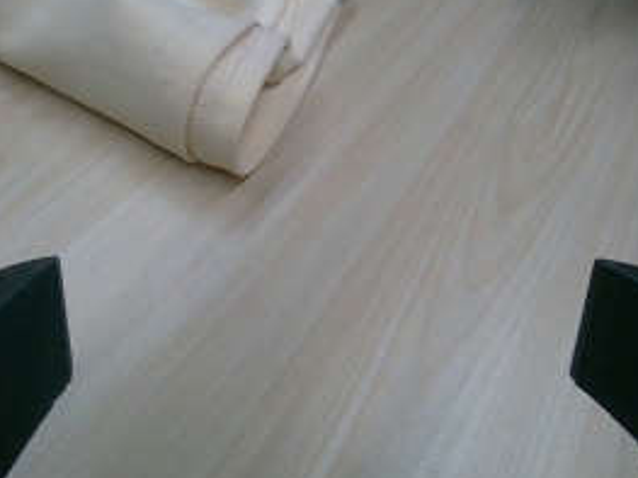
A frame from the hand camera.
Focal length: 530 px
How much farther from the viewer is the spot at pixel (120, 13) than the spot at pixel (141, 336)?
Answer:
Around 2.9 cm
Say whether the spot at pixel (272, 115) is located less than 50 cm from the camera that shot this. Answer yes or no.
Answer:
Yes
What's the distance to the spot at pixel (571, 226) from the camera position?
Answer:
Around 21.1 cm
